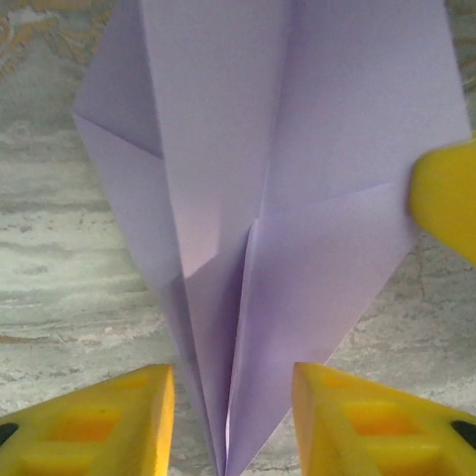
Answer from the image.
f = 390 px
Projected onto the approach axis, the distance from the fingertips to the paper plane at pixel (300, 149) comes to 2 cm.
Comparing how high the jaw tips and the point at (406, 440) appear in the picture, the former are higher.
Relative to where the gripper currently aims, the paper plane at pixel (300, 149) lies 2 cm right and 5 cm up.
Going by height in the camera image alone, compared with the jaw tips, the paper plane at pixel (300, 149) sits higher.
